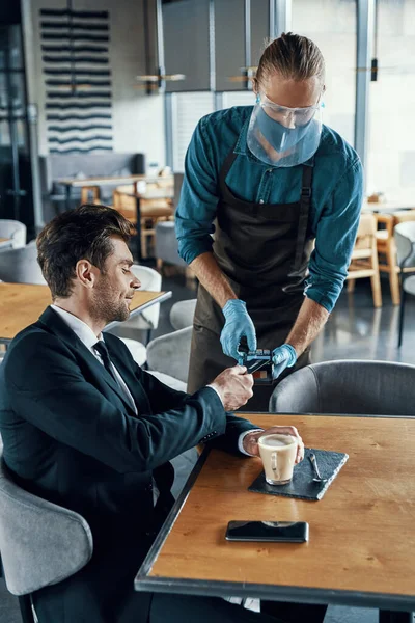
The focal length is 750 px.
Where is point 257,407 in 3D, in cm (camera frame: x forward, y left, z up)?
(231, -15, -29)

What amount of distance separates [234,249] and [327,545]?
3.87 ft

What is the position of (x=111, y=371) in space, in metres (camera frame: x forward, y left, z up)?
(1.73, 0.22, -0.14)

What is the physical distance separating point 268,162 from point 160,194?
7125 millimetres

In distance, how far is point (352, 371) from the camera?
7.30ft

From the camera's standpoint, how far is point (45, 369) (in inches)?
58.8

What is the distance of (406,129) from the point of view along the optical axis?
803 centimetres

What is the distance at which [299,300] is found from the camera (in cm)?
232

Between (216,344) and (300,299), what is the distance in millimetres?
292

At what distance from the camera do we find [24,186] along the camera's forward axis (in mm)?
11461

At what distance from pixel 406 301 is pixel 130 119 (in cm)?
725

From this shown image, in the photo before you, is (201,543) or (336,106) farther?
(336,106)

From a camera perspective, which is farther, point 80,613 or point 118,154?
point 118,154

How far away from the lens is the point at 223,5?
8602 millimetres

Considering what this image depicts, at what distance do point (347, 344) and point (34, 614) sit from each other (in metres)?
4.08

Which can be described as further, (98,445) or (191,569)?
(98,445)

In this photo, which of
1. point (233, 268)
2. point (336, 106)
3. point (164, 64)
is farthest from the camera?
point (164, 64)

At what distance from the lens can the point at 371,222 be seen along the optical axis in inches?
257

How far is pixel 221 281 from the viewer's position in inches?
87.8

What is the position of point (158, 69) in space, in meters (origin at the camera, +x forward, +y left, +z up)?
(11.62, 0.76, 3.73)

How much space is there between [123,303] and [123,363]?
0.59ft

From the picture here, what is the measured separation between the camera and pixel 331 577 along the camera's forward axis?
117 centimetres

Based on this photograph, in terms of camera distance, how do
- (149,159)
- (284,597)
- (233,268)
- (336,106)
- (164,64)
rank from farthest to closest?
(149,159) → (164,64) → (336,106) → (233,268) → (284,597)
